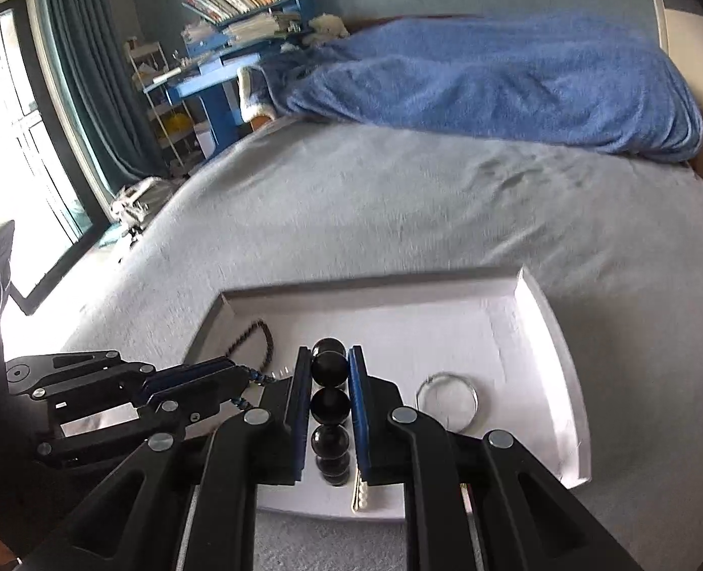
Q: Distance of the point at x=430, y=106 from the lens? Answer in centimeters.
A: about 67.0 centimeters
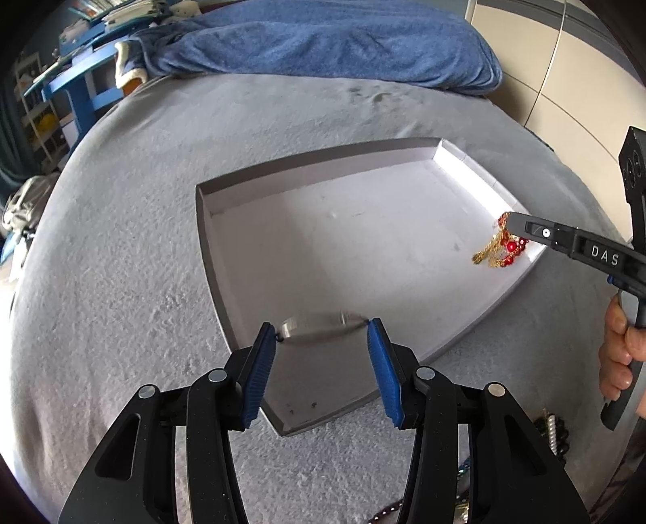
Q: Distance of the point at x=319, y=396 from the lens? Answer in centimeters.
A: about 13.0 centimeters
